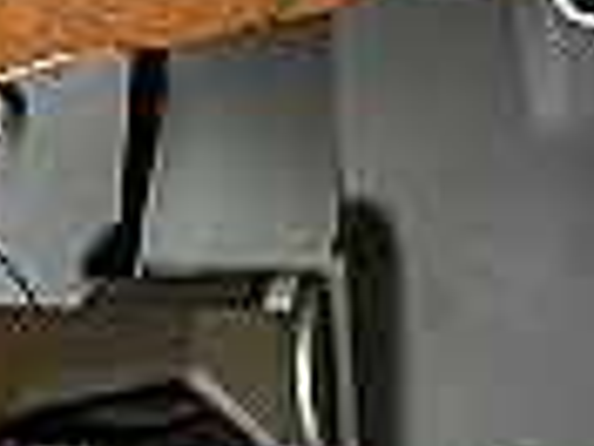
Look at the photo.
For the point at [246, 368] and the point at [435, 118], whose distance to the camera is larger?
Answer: Comparing how far the point at [246, 368] and the point at [435, 118] are from the camera, the farther is the point at [435, 118].
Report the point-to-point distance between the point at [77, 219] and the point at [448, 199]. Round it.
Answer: A straight line from the point at [77, 219] to the point at [448, 199] would be 12 inches long.
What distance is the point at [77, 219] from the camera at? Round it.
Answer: The point at [77, 219] lies at roughly 20 inches from the camera.
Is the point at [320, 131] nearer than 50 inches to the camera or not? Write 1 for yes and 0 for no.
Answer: 1
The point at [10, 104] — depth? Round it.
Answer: Relative to the camera, the point at [10, 104] sits at a depth of 22 inches.
